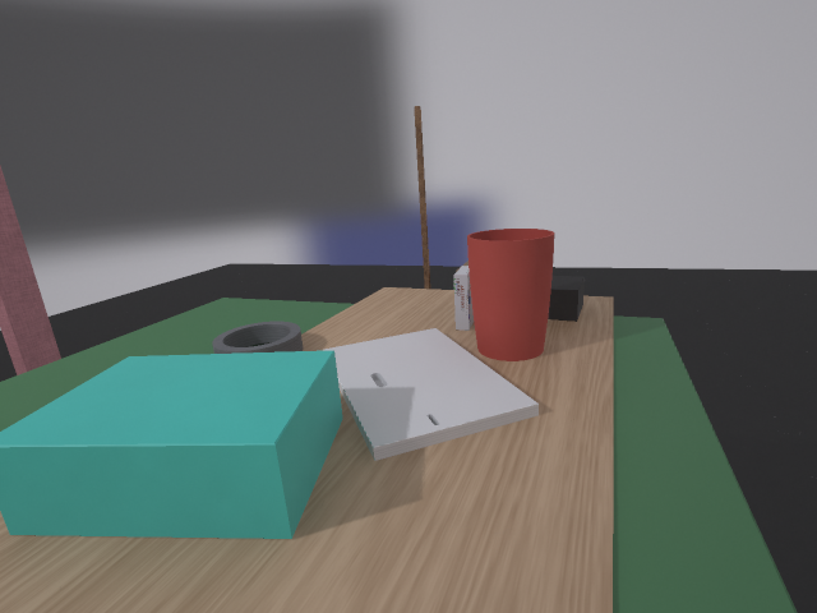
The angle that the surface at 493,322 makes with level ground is 85 degrees.
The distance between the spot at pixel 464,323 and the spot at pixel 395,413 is 22 centimetres.
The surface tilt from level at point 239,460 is 90 degrees.
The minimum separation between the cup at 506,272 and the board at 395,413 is 2 centimetres.
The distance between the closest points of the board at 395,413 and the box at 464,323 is 3 centimetres.
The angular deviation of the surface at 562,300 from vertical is 0 degrees.
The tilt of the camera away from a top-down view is 73 degrees.
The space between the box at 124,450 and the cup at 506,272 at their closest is 17 centimetres.
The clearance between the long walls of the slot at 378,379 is 1 centimetre.
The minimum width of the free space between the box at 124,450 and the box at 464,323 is 23 centimetres.
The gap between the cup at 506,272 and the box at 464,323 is 3 centimetres.
